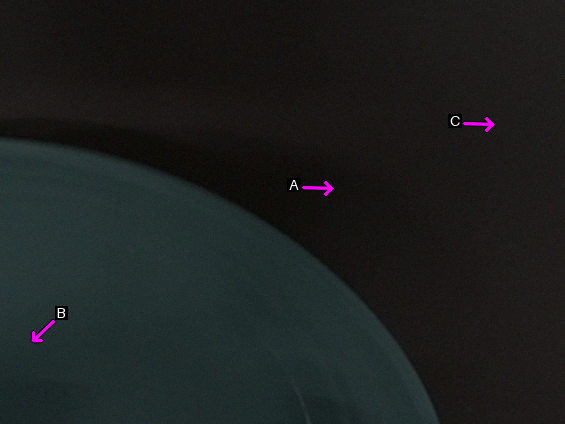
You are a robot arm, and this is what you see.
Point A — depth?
15.9 cm
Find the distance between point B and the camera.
16.1 cm
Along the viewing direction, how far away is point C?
15.7 cm
